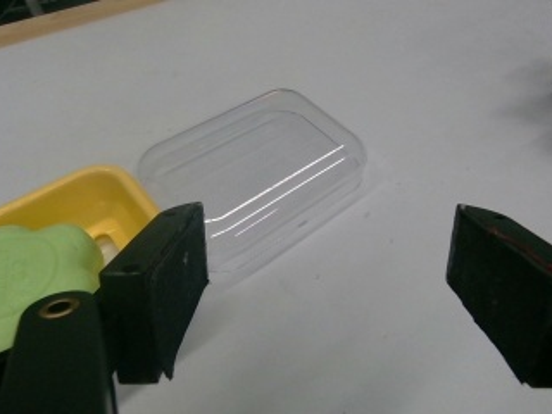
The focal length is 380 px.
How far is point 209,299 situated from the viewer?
27.8 cm

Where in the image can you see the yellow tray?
(81,197)

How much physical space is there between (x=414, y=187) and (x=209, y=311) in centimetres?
21.0

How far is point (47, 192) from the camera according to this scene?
28.2 cm

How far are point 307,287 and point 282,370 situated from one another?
0.06 m

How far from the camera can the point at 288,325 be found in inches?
10.57

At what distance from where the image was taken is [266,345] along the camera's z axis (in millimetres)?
259

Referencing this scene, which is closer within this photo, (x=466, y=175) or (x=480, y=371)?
(x=480, y=371)

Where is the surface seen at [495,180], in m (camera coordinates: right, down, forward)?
(0.207, -0.025, 0.342)

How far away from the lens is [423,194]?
0.34 meters

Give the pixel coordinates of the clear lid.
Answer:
(259, 176)

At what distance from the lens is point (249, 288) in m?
0.28

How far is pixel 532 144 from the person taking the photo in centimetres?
36.9

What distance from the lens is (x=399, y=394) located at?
0.24m

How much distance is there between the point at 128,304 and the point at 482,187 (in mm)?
348

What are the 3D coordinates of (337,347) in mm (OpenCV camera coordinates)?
(43, 98, 258)

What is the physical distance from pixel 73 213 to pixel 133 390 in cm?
14.4

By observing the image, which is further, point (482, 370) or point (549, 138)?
point (549, 138)
